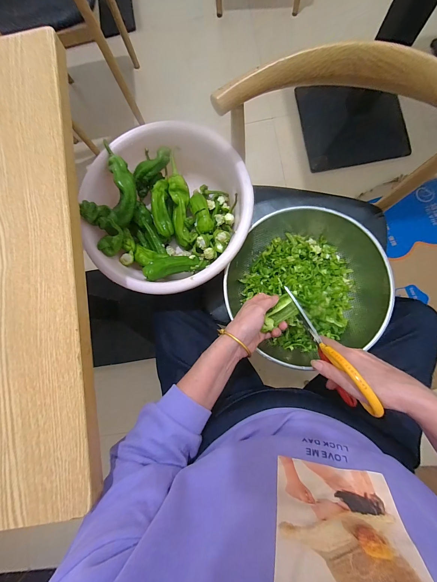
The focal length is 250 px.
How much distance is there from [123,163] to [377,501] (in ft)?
1.987

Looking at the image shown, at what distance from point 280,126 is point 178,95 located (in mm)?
544

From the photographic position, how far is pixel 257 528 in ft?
0.674

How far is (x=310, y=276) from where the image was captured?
495 millimetres

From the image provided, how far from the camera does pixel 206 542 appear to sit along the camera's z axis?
0.646 ft

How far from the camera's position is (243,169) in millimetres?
461

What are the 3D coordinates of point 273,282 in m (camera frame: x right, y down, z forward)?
(0.113, -0.018, 0.505)

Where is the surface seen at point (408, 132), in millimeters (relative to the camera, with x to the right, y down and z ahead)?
(733, -613, 956)

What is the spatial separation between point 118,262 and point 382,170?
3.471 feet

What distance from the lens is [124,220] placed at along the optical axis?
50.2 cm

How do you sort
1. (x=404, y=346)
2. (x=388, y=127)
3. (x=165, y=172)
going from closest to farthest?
(x=404, y=346) < (x=165, y=172) < (x=388, y=127)

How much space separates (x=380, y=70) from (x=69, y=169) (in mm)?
436

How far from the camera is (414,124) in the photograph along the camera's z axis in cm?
93.5

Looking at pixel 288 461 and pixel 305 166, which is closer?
pixel 288 461

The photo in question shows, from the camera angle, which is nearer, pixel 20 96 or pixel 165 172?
pixel 20 96

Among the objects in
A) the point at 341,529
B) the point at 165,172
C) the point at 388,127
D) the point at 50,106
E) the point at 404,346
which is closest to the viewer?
the point at 341,529

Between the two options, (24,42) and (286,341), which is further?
(286,341)

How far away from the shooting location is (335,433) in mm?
321

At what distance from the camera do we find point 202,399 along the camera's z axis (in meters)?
0.334

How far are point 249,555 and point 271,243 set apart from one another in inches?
19.31

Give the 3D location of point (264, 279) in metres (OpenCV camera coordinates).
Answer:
(0.099, -0.025, 0.542)

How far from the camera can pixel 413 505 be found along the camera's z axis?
0.242 metres

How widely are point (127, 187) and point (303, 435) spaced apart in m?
0.508
